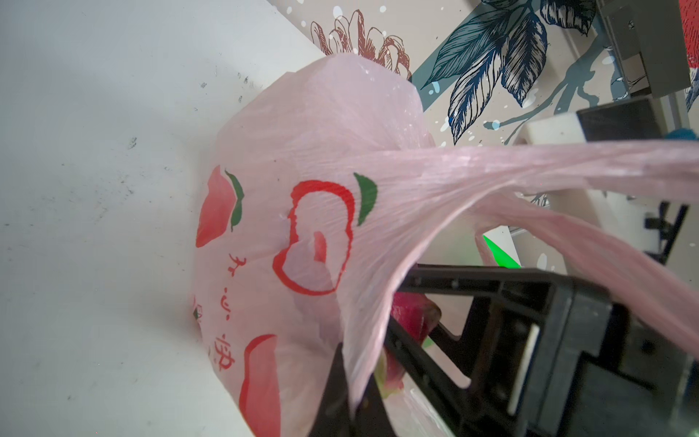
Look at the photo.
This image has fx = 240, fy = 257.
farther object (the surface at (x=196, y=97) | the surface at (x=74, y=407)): the surface at (x=196, y=97)
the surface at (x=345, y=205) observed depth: 99 mm
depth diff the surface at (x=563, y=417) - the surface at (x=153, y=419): -82 mm
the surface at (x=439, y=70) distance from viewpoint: 532 mm
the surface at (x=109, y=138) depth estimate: 200 mm
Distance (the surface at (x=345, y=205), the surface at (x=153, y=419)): 182 mm
